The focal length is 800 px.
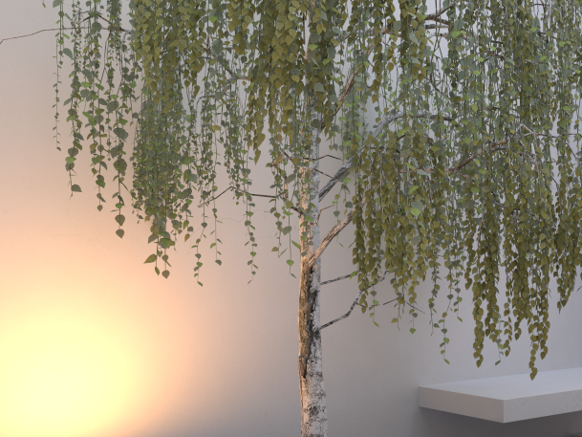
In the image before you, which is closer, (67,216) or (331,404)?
(67,216)

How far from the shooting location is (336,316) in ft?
12.6

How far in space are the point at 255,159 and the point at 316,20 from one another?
50cm

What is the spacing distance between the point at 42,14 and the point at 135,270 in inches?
40.0

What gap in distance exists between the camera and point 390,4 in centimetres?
224

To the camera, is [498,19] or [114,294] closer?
[498,19]

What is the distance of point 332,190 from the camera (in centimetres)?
387

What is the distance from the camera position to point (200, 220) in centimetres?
361

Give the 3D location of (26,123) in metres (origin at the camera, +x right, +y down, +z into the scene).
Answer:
(-0.96, -0.34, 3.37)

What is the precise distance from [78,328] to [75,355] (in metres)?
0.10

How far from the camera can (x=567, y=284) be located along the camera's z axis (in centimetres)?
275

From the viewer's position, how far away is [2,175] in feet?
10.9

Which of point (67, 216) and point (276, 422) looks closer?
point (67, 216)

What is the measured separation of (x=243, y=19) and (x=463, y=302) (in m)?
2.40

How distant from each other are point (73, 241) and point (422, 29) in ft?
5.70

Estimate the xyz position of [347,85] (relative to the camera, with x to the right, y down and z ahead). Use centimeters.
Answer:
(20, -50, 314)

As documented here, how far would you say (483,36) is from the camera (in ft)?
9.04

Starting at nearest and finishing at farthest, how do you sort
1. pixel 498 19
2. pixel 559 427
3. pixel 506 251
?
1. pixel 506 251
2. pixel 498 19
3. pixel 559 427

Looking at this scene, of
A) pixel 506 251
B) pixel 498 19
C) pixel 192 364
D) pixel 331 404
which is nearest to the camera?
pixel 506 251

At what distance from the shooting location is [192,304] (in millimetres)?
3563

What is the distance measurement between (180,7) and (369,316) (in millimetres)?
1902

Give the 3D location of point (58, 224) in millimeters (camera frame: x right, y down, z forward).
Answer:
(-859, 33, 3383)

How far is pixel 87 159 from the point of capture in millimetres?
3445
